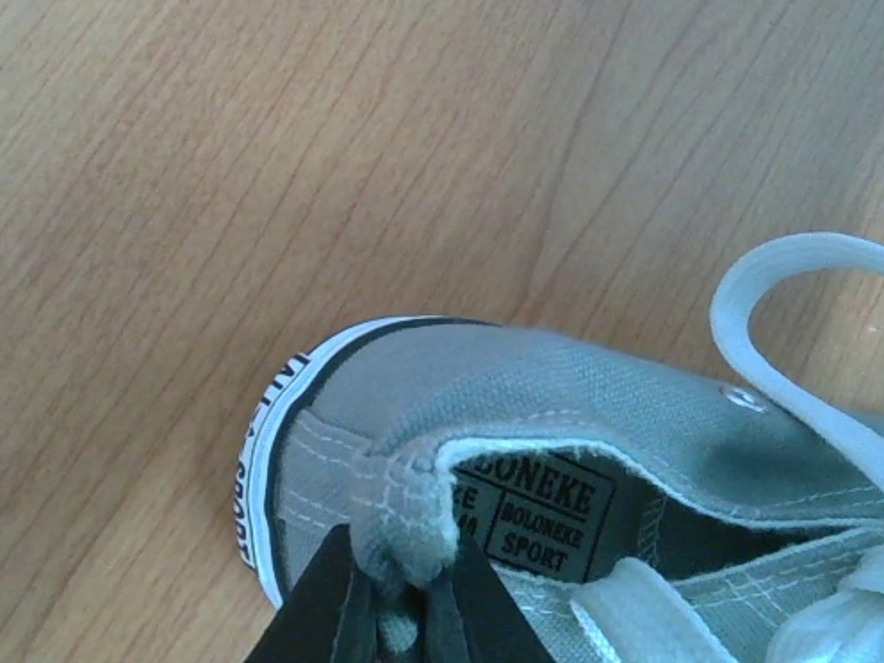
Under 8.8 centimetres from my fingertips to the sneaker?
yes
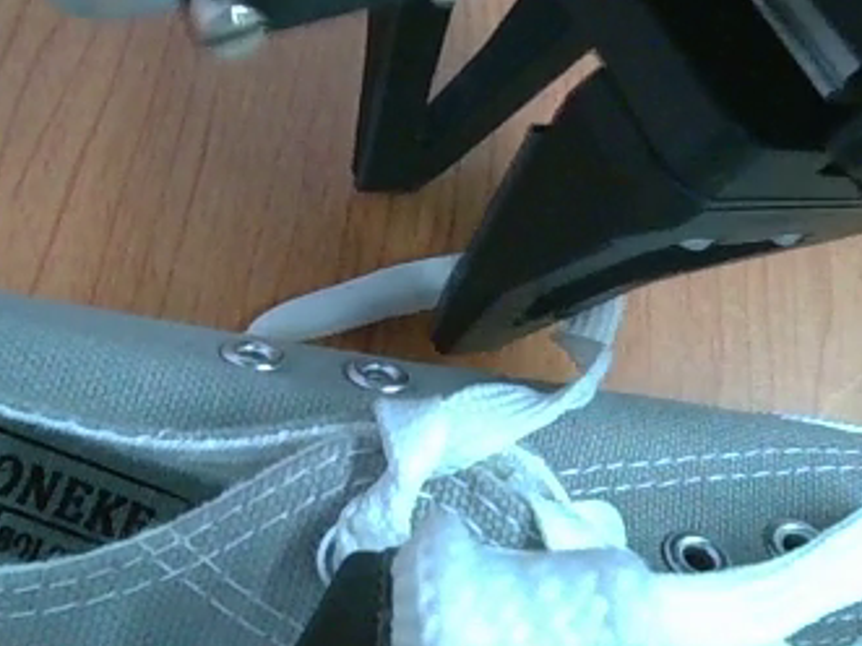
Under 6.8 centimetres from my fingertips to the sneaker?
yes
